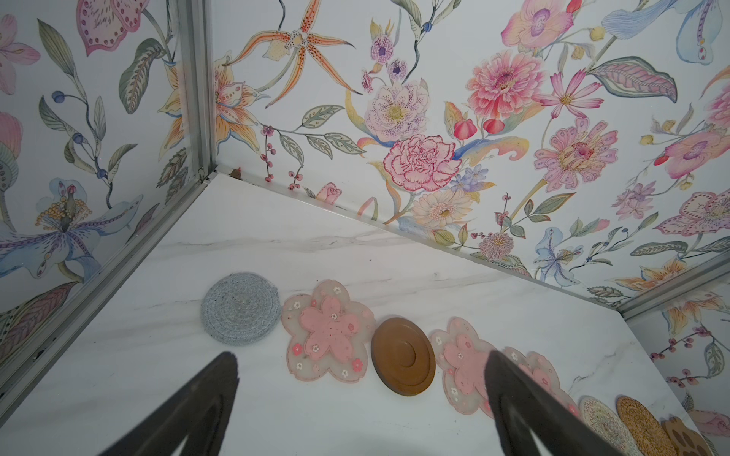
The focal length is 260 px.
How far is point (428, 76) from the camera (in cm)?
44.8
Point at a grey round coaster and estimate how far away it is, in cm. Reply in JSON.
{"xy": [240, 308], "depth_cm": 37.7}
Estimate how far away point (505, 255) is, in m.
0.697
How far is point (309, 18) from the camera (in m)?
0.408
